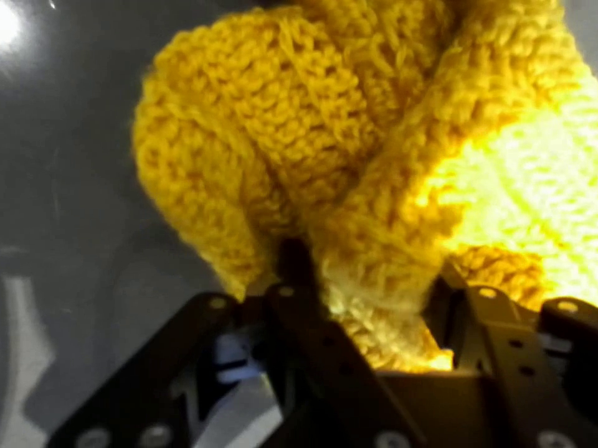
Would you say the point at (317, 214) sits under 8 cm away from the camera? no
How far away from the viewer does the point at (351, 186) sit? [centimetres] Approximately 14.1 cm.
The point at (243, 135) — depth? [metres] Close to 0.136 m.
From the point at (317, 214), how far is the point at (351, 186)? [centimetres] I get 1.3 cm.
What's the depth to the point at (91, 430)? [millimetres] It's about 77 mm away.
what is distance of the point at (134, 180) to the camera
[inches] Close to 6.3 in.
